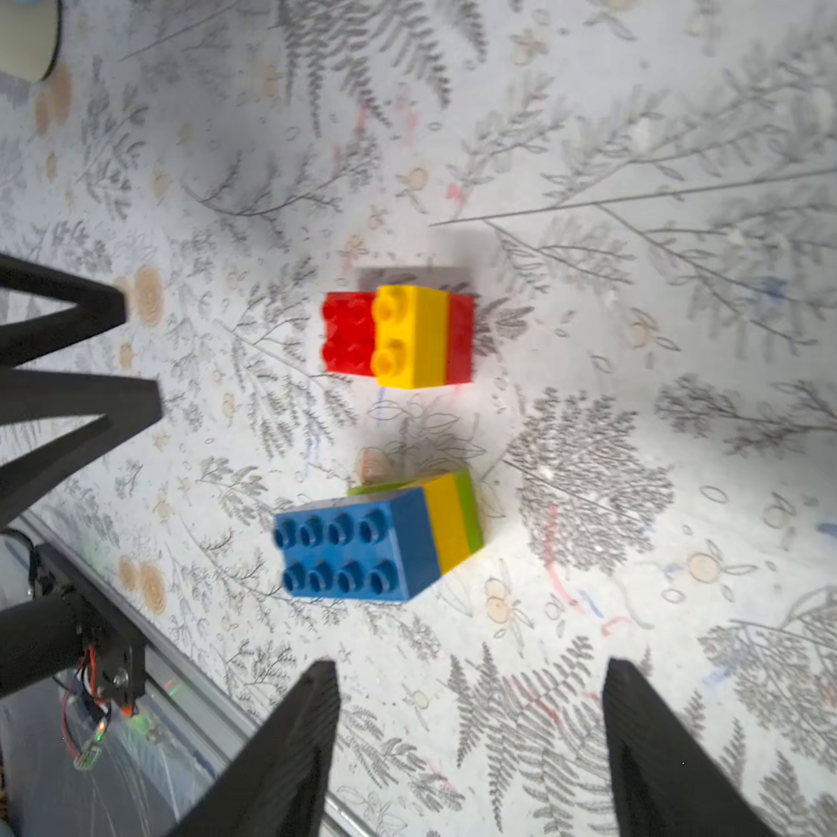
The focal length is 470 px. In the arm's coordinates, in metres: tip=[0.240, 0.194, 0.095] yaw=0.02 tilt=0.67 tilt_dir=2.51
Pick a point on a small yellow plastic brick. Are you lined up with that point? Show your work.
Small yellow plastic brick: at (409, 361)
Spot straight below the gripper: (598, 555)
Gap right in the image ≈ -0.053 m
Gap up in the image ≈ 0.062 m
Image right, in the arm's axes = (cos(yaw), sin(yaw)) = (cos(0.02), sin(0.02)) = (1.000, 0.020)
Image up, in the arm's axes = (-sin(yaw), cos(yaw)) = (-0.020, 1.000)
Move = gap right · image right + gap up · image up = -0.053 · (1.000, 0.020) + 0.062 · (-0.020, 1.000) = (-0.054, 0.061) m
New position = tip + move = (0.240, 0.194) + (-0.054, 0.061) = (0.186, 0.255) m
Length of the move = √((-0.054)² + 0.061²) = 0.081 m
Lined up (within 0.02 m)? 0.081 ≥ 0.02, so no
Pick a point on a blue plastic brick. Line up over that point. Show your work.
Blue plastic brick: at (358, 545)
Spot straight below the gripper: (598, 555)
Gap right in the image ≈ -0.069 m
Gap up in the image ≈ 0.003 m
Image right, in the arm's axes = (cos(yaw), sin(yaw)) = (cos(0.02), sin(0.02)) = (1.000, 0.020)
Image up, in the arm's axes = (-sin(yaw), cos(yaw)) = (-0.020, 1.000)
Move = gap right · image right + gap up · image up = -0.069 · (1.000, 0.020) + 0.003 · (-0.020, 1.000) = (-0.069, 0.002) m
New position = tip + move = (0.240, 0.194) + (-0.069, 0.002) = (0.171, 0.196) m
Length of the move = √((-0.069)² + 0.002²) = 0.069 m
Lined up already (within 0.02 m)? 0.069 ≥ 0.02, so no
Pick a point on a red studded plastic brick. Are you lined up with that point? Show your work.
Red studded plastic brick: at (348, 344)
Spot straight below the gripper: (598, 555)
Gap right in the image ≈ -0.099 m
Gap up in the image ≈ 0.070 m
Image right, in the arm's axes = (cos(yaw), sin(yaw)) = (cos(0.02), sin(0.02)) = (1.000, 0.020)
Image up, in the arm's axes = (-sin(yaw), cos(yaw)) = (-0.020, 1.000)
Move = gap right · image right + gap up · image up = -0.099 · (1.000, 0.020) + 0.070 · (-0.020, 1.000) = (-0.100, 0.068) m
New position = tip + move = (0.240, 0.194) + (-0.100, 0.068) = (0.140, 0.262) m
Length of the move = √((-0.100)² + 0.068²) = 0.121 m
Lined up (within 0.02 m)? 0.121 ≥ 0.02, so no
